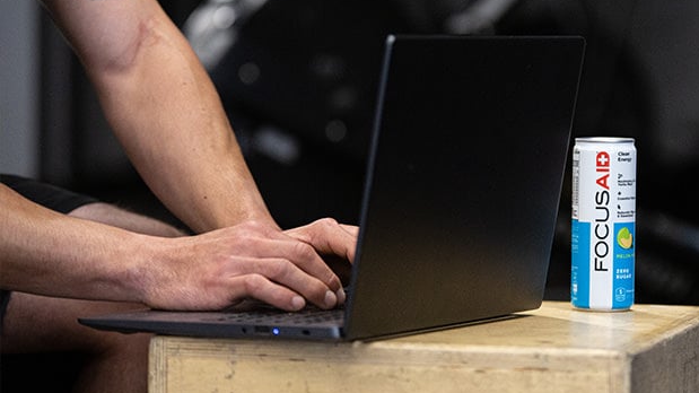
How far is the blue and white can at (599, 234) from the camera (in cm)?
341.5
